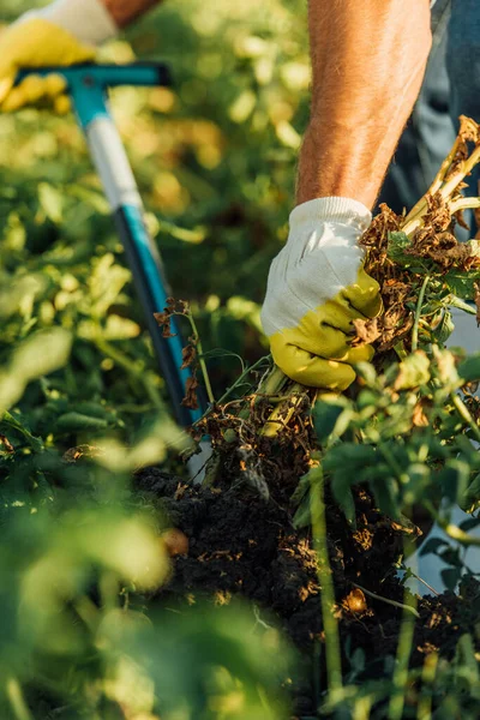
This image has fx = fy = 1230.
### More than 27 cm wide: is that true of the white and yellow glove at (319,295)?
no

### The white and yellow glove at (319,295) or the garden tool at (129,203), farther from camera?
That's the garden tool.

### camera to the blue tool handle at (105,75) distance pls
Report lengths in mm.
Approximately 1789 mm.

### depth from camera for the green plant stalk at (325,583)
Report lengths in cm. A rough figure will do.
It's 105 cm away.

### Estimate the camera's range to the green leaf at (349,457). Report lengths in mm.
I'd estimate 953 mm.

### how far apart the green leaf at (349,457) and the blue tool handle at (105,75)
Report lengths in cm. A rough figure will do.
Somewhere around 101 cm.

